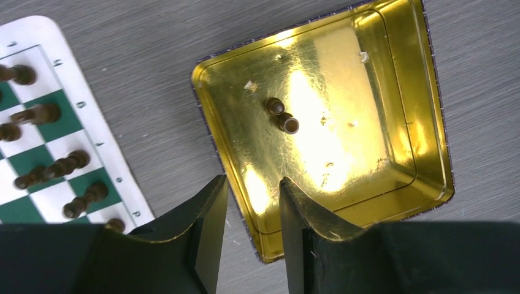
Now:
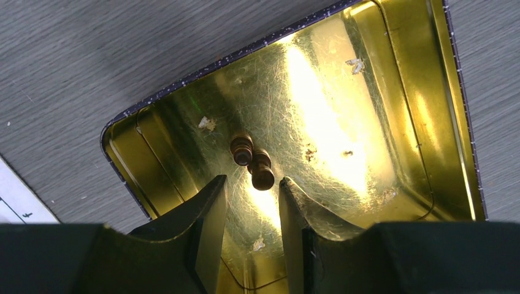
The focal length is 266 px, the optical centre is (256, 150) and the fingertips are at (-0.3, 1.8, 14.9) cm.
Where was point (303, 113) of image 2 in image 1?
[321, 87]
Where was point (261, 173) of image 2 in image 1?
[289, 122]
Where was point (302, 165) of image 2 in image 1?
[317, 128]
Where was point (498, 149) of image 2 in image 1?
[466, 136]
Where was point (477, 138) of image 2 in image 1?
[450, 126]
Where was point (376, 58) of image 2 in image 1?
[377, 53]
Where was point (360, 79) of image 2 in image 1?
[364, 68]
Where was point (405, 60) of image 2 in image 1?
[398, 57]
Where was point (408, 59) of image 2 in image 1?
[400, 54]
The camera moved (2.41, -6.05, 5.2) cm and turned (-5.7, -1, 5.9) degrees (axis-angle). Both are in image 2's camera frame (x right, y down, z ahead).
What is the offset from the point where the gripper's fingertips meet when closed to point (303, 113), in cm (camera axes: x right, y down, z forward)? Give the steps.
Match in image 1: (321, 87)
Lens distortion: small
Corrected for the turn = (321, 87) rotated by (5.7, 1, -5.9) degrees = (320, 51)
Disparity in y = 51 - 113 = -62 px
Pixels from centre = 51 - 150 = -99 px
Depth = (focal length × move down - pixels from centre × move ahead) / disparity = (266 × (-6.05) - (-99) × 5.2) / (-62) = (-1609.3 - (-514.8)) / (-62) = -1094.5 / (-62) = 17.7 cm
Right of the camera = (x - centre x) × depth / focal length = (303 - 256) × 17.7 / 266 = 3.1 cm
Down from the camera = (y - centre y) × depth / focal length = (113 - 150) × 17.7 / 266 = -2.5 cm
From the fingertips = (right, down, depth) - fingertips = (3.1, -2.5, 17.7) - (-0.3, 1.8, 14.9) = (3.4, -4.3, 2.8) cm
Between the fingers? no
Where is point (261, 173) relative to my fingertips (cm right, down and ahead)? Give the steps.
Match in image 1: (289, 122)
Lens distortion: small
Corrected for the turn = (289, 122) rotated by (5.7, 1, -5.9) degrees = (290, 91)
Disparity in y = 91 - 173 = -82 px
Pixels from centre = 91 - 150 = -59 px
Depth = (focal length × move down - pixels from centre × move ahead) / disparity = (266 × (-6.05) - (-59) × 5.2) / (-82) = (-1609.3 - (-306.8)) / (-82) = -1302.5 / (-82) = 15.9 cm
Right of the camera = (x - centre x) × depth / focal length = (261 - 256) × 15.9 / 266 = 0.3 cm
Down from the camera = (y - centre y) × depth / focal length = (173 - 150) × 15.9 / 266 = 1.4 cm
From the fingertips = (right, down, depth) - fingertips = (0.3, 1.4, 15.9) - (-0.3, 1.8, 14.9) = (0.6, -0.4, 1.0) cm
Between the fingers? maybe
